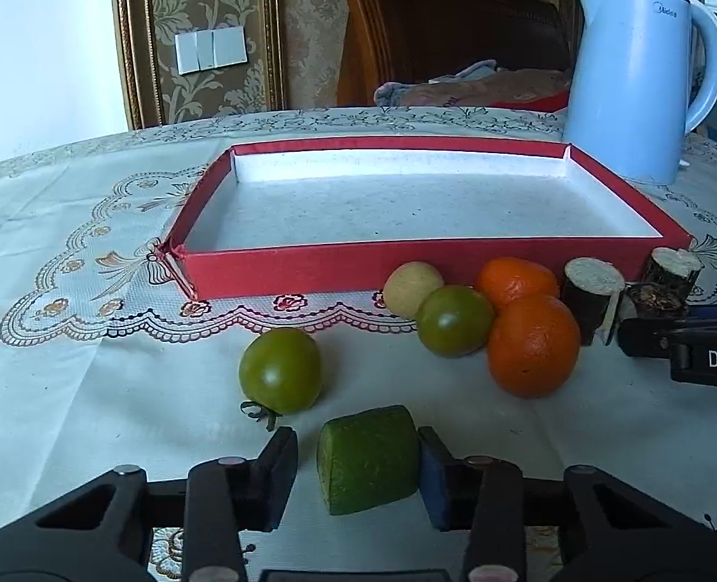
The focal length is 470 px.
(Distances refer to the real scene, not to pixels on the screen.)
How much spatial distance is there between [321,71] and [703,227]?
113.0 centimetres

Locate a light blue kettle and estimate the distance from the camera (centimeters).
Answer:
(635, 73), 40.9 centimeters

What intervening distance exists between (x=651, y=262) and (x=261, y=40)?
3.397 ft

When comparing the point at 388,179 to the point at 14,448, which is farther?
the point at 388,179

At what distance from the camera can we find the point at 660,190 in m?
0.435

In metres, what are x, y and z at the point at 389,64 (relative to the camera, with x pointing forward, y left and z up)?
(1.231, -0.088, 0.637)

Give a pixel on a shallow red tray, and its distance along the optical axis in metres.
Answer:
[360, 267], 0.246 metres

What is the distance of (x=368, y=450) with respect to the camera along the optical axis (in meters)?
0.132

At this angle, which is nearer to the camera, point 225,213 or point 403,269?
point 403,269

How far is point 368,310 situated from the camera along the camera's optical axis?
0.820ft

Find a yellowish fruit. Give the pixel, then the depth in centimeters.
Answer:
[412,289], 23.0 centimeters

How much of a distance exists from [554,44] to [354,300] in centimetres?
263.0

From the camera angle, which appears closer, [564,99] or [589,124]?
[589,124]

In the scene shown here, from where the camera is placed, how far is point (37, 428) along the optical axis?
0.173 metres

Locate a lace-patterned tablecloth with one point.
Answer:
(11,283)

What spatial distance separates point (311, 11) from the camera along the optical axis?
113.0 cm

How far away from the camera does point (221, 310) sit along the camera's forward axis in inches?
9.85

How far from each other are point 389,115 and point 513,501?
630 millimetres

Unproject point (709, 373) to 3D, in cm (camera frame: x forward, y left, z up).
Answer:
(14.0, -13.0, -2.8)

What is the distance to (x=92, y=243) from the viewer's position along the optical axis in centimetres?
32.6

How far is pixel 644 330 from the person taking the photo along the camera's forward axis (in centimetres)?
19.6
